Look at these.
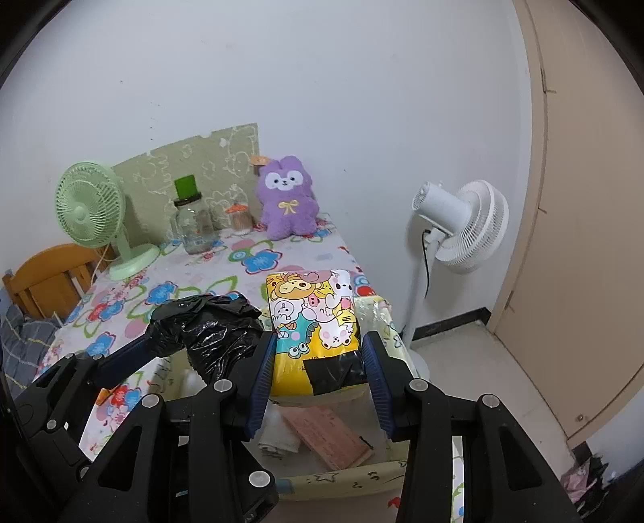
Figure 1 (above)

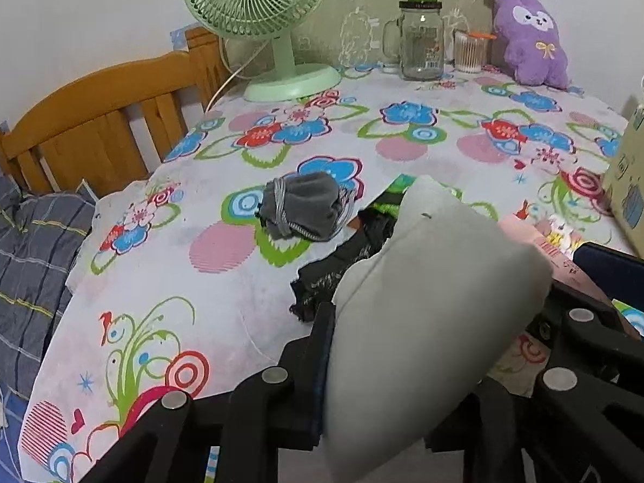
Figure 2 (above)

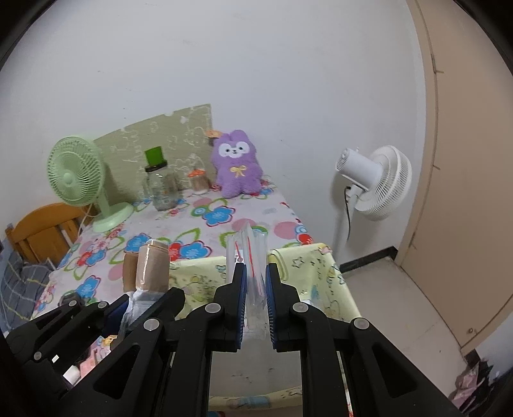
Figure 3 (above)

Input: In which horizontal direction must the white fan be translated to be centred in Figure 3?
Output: Left.
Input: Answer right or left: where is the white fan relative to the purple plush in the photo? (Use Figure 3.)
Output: Right.
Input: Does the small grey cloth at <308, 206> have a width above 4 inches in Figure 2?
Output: Nope.
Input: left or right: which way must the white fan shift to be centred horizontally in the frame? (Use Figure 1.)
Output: Left.
